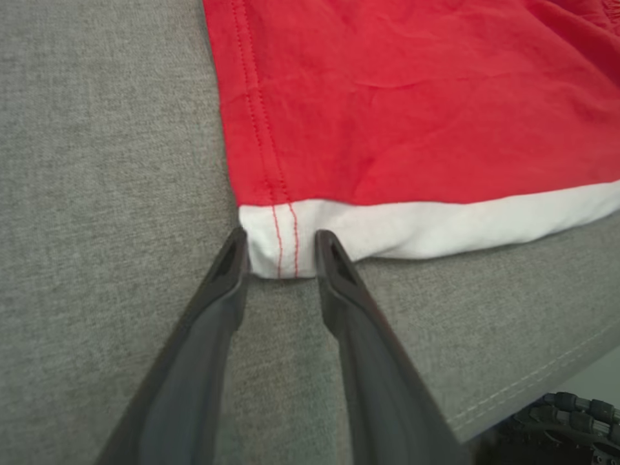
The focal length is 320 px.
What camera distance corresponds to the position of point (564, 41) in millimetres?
192

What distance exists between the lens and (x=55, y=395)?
7.3 cm

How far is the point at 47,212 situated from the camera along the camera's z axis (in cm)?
8.4

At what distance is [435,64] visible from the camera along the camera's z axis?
15.6 centimetres

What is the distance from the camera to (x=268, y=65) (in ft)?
0.386

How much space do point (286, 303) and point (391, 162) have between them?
2.75 inches

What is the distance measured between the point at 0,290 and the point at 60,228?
22 millimetres

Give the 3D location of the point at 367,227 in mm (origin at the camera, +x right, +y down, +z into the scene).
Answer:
(20, -2, 115)

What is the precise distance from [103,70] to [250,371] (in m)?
0.118

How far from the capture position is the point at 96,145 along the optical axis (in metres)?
0.095

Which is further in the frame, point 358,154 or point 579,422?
point 579,422

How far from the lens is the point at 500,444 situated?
1.280 ft

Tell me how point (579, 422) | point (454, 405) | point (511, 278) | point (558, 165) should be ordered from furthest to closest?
1. point (579, 422)
2. point (558, 165)
3. point (511, 278)
4. point (454, 405)

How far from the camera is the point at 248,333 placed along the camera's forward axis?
0.098 metres

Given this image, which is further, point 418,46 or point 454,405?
point 418,46

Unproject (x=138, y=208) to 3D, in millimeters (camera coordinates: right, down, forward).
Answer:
(-54, -7, 93)

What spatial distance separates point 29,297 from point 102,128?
0.058m

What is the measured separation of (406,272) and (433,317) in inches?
0.72

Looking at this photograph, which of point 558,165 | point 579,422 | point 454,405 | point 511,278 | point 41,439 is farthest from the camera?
point 579,422

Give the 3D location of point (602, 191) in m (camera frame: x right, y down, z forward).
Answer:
(0.141, -0.020, 0.161)

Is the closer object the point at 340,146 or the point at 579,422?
the point at 340,146

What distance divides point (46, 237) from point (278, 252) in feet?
0.227

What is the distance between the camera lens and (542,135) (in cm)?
16.2
